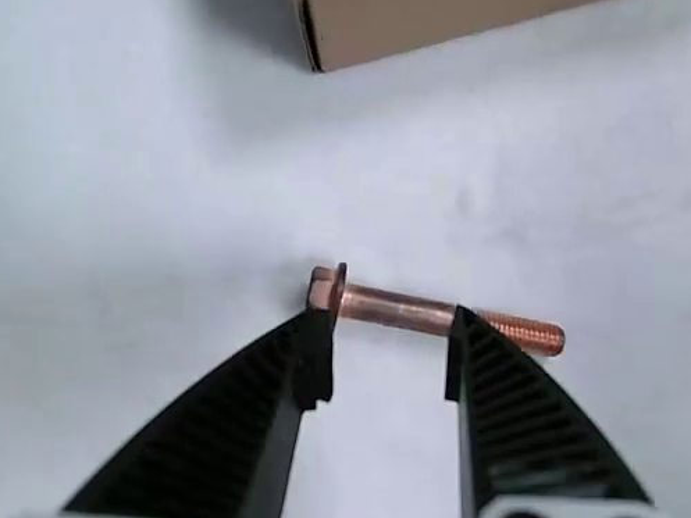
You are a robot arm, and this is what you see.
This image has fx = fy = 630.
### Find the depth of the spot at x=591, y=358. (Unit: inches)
7.0

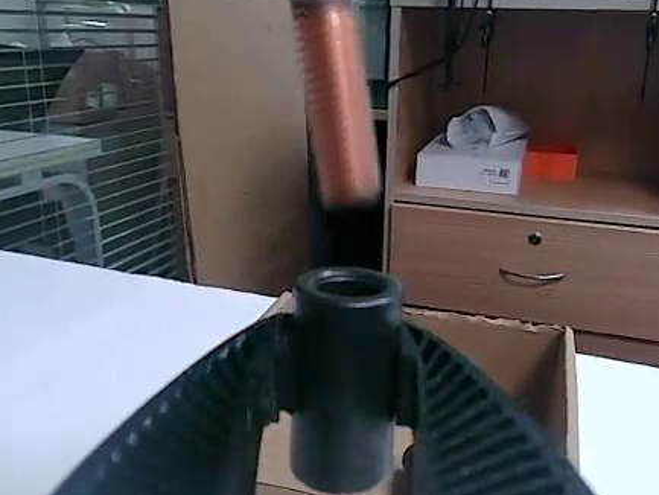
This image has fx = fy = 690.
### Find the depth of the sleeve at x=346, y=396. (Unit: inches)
4.9

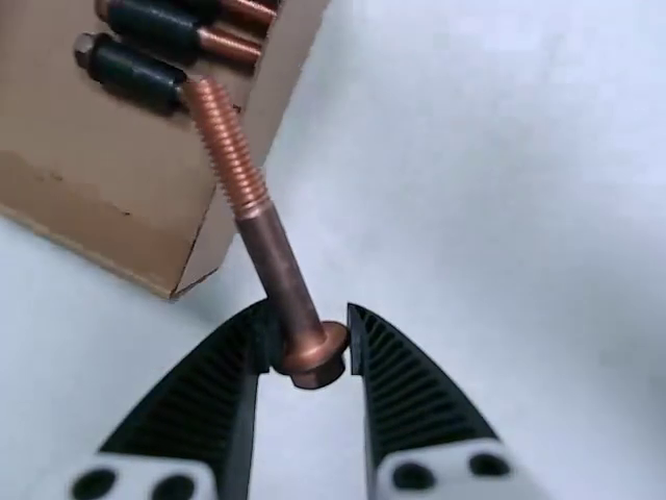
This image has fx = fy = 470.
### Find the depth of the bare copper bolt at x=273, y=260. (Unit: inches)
4.4

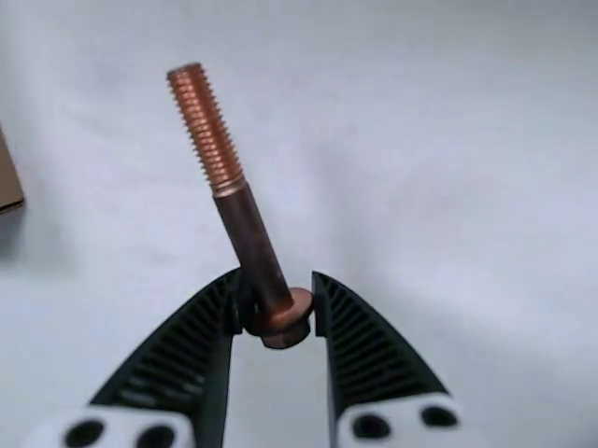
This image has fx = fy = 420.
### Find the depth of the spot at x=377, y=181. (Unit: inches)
5.3

